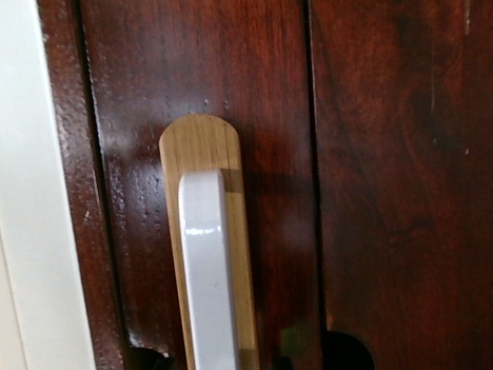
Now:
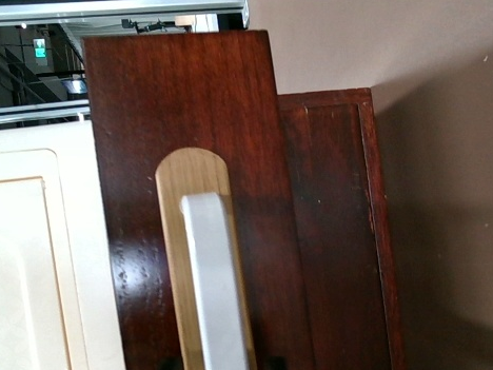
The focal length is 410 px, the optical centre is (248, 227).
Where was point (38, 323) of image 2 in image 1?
out of view
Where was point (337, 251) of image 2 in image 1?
[487, 247]
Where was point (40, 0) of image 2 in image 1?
out of view
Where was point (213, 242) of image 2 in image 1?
moved
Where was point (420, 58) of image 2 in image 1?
out of view
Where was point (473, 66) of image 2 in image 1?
out of view
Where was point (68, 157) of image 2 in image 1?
out of view
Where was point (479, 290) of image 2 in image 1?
out of view
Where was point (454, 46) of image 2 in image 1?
out of view
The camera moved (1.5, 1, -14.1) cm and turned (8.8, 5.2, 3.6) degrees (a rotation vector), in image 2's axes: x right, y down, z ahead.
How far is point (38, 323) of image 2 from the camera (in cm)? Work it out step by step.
Same point in image 1: out of view, so can't triangulate
Depth ~ 28.6 cm
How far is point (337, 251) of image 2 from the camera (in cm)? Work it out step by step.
Same point in image 1: (487, 247)
Lens distortion: small
With the camera's turn undone = (487, 247) rotated by (-8.8, -5.2, -3.6) degrees = (446, 295)
Parallax in x = 446 - 337 = 109 px
Pixels from centre = 446 - 248 = 198 px
Depth = (focal length * move right - pixels from centre * move ahead) / parallax = (410 * 1.5 - 198 * (-14.1)) / 109 = (615 - (-2791.8)) / 109 = 3406.8 / 109 = 31.3 cm
